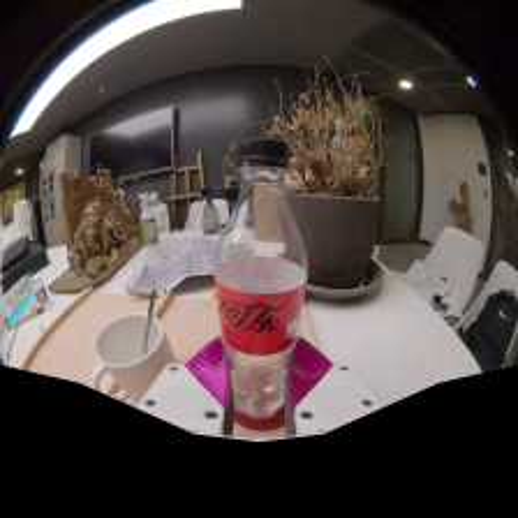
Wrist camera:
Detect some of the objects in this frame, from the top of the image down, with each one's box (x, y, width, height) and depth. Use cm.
- flat screen television: [88, 106, 88, 72]; 189.0 cm
- wooden easel: [169, 150, 37, 79]; 213.3 cm
- bronze sculpture: [51, 166, 90, 128]; 55.0 cm
- white chair: [185, 199, 44, 32]; 170.1 cm
- crumpled white paper: [125, 231, 95, 65]; 60.0 cm
- brown plant saucer: [305, 259, 79, 44]; 39.7 cm
- white mug: [92, 314, 84, 88]; 18.1 cm

